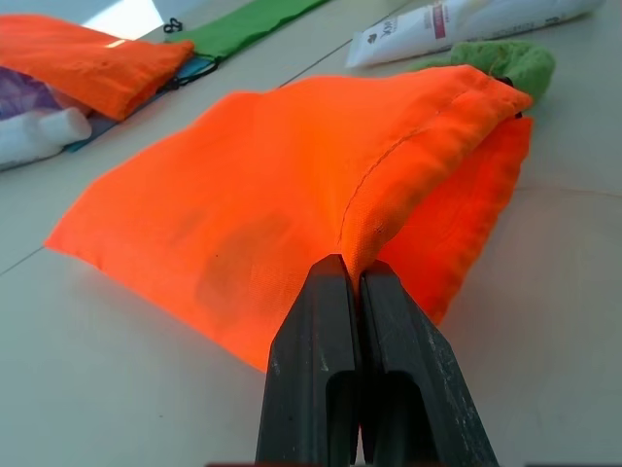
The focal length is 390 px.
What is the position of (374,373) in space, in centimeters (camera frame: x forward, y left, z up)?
(6.3, -1.0, -2.3)

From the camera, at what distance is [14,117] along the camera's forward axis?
0.34 meters

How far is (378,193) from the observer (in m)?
0.09

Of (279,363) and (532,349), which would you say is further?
(532,349)

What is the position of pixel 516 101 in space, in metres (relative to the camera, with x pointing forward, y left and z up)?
(0.132, -0.071, 0.047)

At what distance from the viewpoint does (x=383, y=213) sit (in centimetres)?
8.9

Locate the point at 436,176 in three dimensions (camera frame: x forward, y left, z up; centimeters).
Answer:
(10.0, -3.3, 1.5)

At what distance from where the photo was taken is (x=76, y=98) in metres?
0.32

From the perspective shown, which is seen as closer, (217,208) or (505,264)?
(505,264)

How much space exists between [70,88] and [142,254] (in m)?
0.25

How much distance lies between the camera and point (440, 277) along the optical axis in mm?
115

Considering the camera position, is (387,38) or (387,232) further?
(387,38)

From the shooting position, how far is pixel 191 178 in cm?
17.9

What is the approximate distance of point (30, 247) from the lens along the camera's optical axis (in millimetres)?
238

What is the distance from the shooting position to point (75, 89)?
0.32m

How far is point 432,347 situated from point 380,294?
14mm

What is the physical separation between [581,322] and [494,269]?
0.090 ft

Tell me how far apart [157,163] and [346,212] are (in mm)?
140

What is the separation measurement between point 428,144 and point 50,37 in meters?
0.43

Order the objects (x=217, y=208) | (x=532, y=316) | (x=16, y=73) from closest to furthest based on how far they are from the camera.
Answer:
1. (x=532, y=316)
2. (x=217, y=208)
3. (x=16, y=73)

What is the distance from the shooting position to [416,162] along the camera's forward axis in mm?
99

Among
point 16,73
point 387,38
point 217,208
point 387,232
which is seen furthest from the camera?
point 16,73

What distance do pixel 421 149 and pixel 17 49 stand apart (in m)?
0.39
